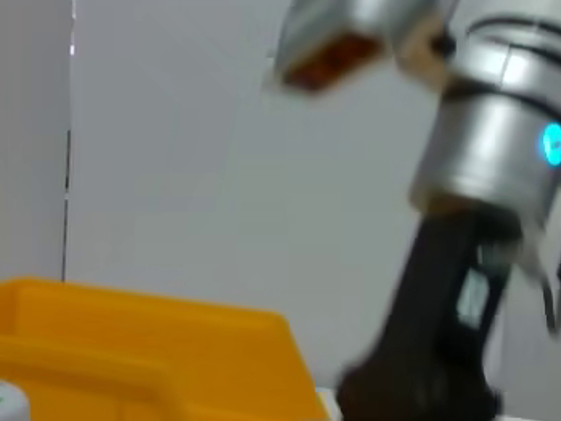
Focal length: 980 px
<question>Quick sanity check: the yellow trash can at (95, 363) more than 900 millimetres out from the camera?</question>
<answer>no</answer>
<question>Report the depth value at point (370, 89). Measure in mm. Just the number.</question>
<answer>852</answer>
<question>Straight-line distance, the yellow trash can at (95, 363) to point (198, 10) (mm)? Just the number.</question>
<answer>495</answer>
